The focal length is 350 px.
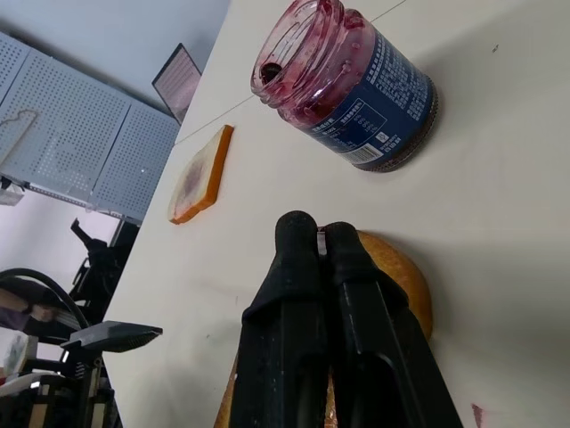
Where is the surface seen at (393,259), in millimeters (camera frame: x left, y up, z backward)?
(-45, -18, -139)

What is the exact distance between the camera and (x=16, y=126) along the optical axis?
4.131 feet

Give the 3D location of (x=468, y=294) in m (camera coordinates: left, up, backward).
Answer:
(-0.068, -0.029, -0.127)

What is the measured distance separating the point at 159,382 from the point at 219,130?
282mm

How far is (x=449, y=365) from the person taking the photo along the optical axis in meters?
0.12

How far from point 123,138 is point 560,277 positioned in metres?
1.58

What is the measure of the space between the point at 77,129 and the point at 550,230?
1571mm

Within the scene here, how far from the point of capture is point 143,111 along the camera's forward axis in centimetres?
149.7

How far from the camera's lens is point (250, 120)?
0.39 m

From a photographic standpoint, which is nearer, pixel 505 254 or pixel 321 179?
pixel 505 254

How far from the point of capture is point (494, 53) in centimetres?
15.8

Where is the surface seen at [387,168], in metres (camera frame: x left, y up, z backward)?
(-0.055, 0.023, -0.179)

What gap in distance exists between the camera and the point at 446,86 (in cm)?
17.4

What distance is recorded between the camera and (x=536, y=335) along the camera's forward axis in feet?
0.35

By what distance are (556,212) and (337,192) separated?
11.4 cm

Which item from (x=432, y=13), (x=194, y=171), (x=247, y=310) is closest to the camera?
(x=247, y=310)

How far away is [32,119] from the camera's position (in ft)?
4.22

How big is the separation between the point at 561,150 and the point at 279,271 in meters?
0.11

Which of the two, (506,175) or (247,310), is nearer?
(247,310)

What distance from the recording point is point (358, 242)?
8.3 centimetres

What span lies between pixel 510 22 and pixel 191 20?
938 mm

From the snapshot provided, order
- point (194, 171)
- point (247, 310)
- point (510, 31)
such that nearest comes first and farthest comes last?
1. point (247, 310)
2. point (510, 31)
3. point (194, 171)

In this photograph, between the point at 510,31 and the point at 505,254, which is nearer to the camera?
the point at 505,254
